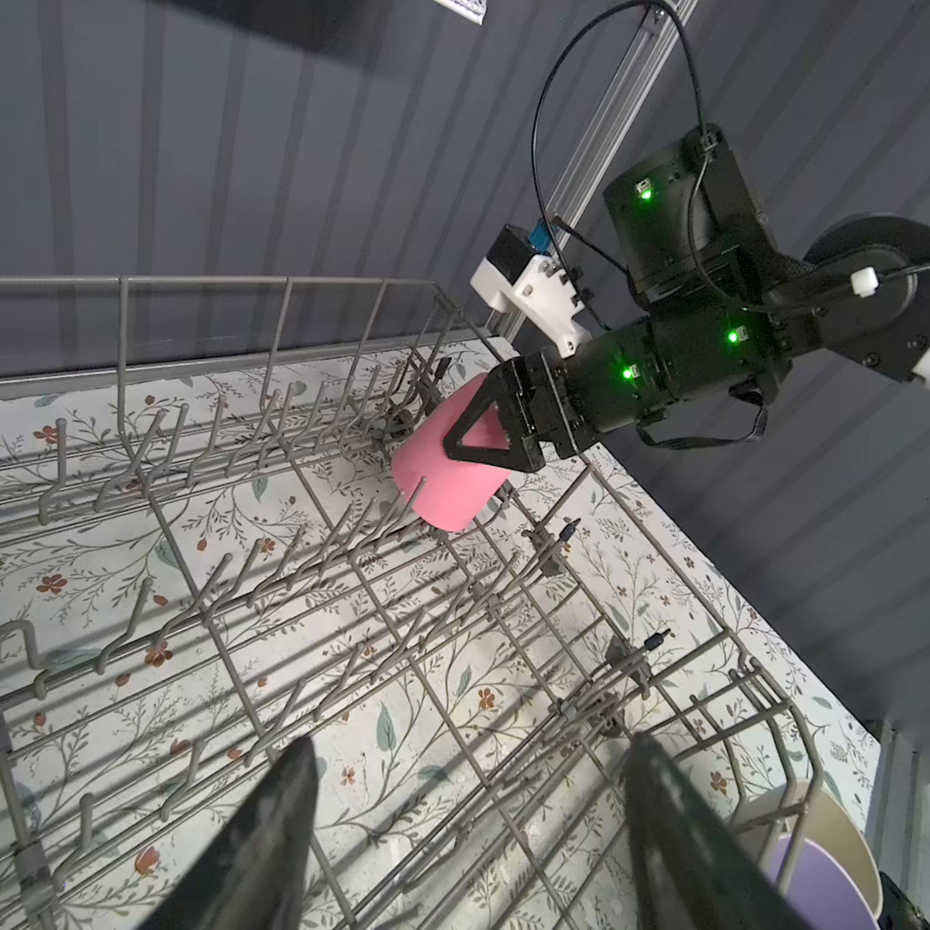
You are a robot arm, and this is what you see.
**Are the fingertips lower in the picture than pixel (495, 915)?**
no

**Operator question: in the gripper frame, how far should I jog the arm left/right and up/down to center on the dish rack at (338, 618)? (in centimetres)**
left by 10.1, down by 20.1

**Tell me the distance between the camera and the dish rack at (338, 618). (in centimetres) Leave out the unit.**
41.7

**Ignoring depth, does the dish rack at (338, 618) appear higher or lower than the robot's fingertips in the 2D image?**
higher

